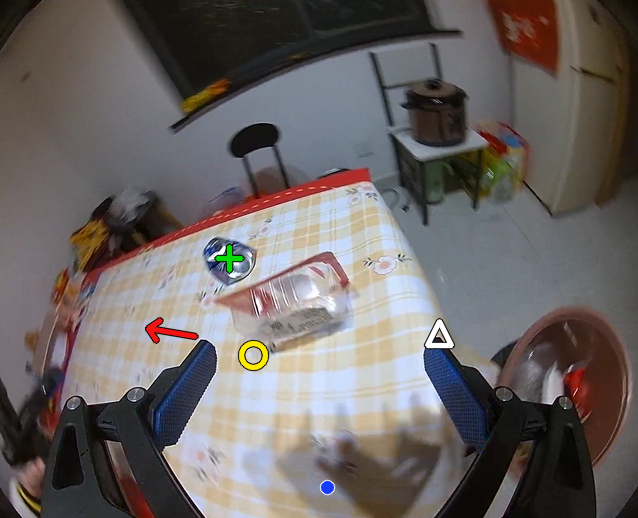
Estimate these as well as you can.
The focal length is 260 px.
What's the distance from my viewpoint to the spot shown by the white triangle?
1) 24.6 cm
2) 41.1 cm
1
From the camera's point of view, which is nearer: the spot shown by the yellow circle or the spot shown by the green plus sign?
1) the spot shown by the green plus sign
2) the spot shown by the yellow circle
2
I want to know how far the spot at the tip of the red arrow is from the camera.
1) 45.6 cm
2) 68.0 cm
1
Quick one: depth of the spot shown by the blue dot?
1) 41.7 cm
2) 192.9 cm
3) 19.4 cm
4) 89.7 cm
3
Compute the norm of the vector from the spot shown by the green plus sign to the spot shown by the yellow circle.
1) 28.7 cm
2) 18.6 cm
2
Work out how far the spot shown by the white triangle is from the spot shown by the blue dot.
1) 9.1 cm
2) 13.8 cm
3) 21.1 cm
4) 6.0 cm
3
